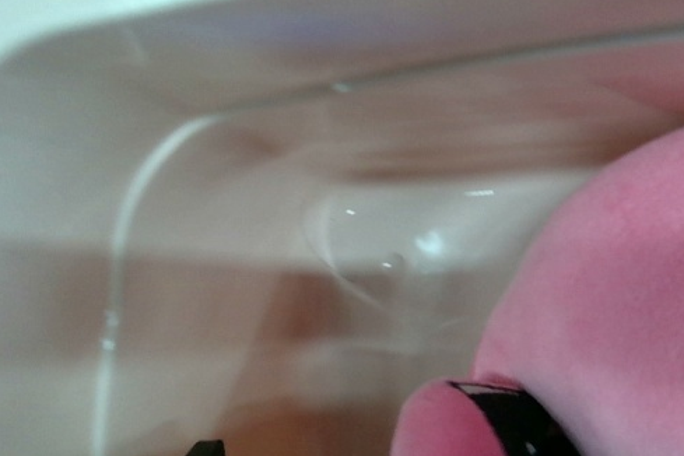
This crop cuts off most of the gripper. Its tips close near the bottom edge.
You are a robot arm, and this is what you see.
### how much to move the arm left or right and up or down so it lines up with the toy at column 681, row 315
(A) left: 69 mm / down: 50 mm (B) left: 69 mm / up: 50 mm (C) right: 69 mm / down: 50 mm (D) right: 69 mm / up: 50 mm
(D) right: 69 mm / up: 50 mm

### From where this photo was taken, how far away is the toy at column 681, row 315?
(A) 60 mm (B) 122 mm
(B) 122 mm

